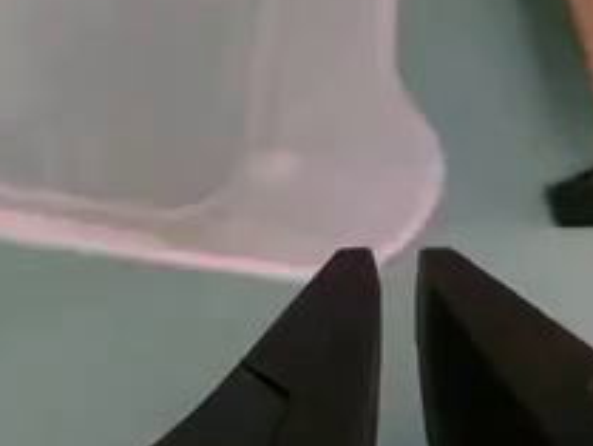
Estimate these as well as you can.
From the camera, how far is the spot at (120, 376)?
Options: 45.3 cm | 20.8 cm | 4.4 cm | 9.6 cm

20.8 cm

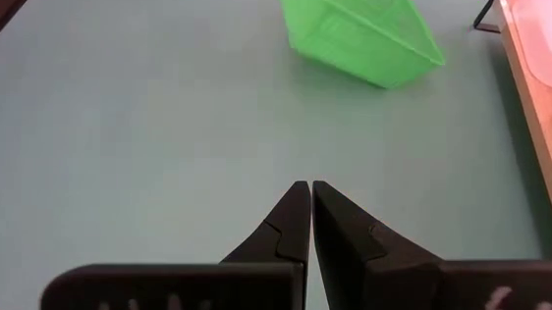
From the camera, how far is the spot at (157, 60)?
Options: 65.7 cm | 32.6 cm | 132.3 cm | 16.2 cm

32.6 cm

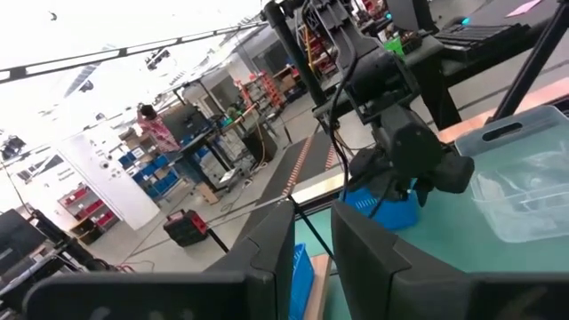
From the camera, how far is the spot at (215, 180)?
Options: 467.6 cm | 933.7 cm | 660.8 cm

467.6 cm

